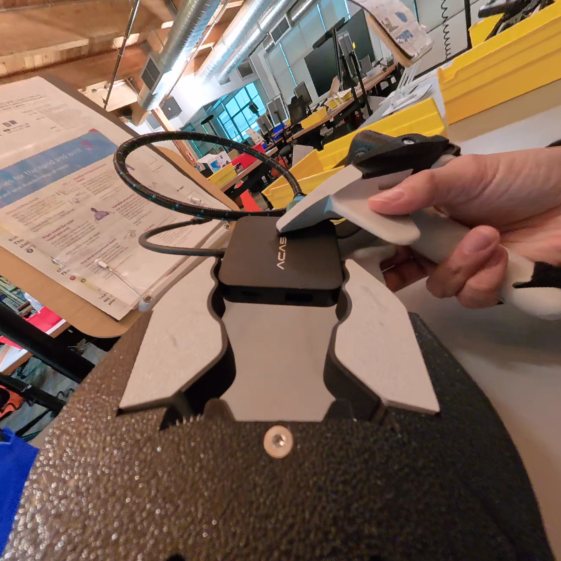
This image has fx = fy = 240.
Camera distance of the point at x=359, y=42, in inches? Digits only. 176.4
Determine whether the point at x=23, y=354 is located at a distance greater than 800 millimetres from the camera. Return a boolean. true
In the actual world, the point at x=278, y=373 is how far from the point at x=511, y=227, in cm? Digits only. 22.4
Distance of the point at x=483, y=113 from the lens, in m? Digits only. 0.512
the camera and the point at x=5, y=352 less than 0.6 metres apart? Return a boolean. false
